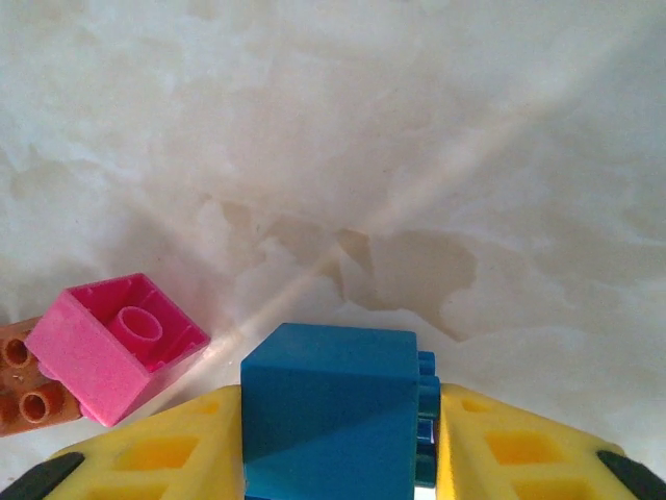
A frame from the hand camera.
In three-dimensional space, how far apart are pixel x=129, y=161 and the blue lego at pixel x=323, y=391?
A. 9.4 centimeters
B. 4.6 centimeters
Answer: A. 9.4 centimeters
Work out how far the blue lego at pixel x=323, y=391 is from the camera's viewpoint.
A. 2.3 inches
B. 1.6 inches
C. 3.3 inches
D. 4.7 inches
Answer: C. 3.3 inches
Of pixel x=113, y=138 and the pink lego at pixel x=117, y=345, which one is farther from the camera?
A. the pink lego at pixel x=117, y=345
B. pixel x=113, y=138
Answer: B. pixel x=113, y=138
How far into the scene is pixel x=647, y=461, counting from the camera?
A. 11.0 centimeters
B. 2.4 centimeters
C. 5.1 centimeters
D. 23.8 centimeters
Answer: A. 11.0 centimeters
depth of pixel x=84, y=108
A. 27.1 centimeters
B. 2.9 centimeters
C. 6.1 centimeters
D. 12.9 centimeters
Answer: D. 12.9 centimeters
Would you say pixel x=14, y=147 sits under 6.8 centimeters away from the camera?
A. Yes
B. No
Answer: B. No
